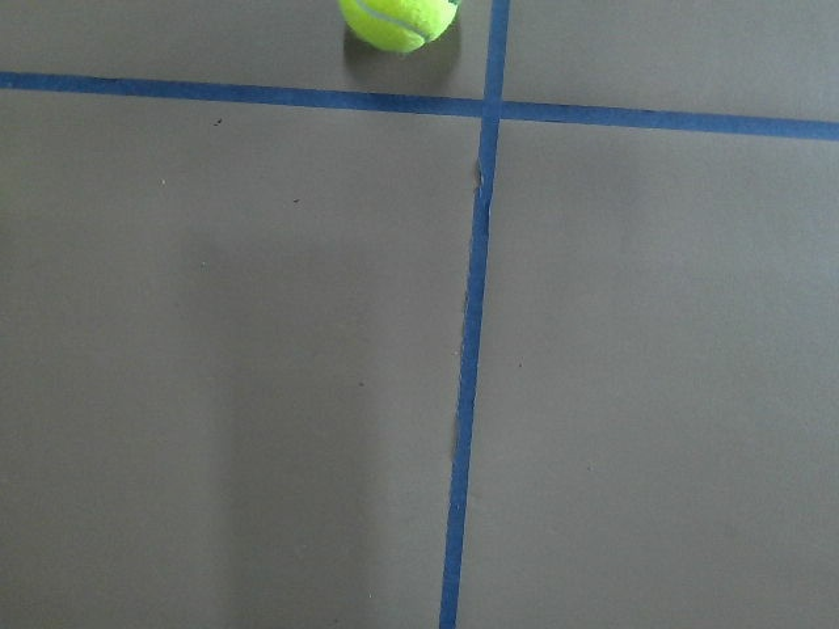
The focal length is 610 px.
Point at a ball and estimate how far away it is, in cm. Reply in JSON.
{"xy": [397, 20], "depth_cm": 29.9}
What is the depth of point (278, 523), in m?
0.369
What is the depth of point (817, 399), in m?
0.350
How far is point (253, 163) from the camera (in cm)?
35.8
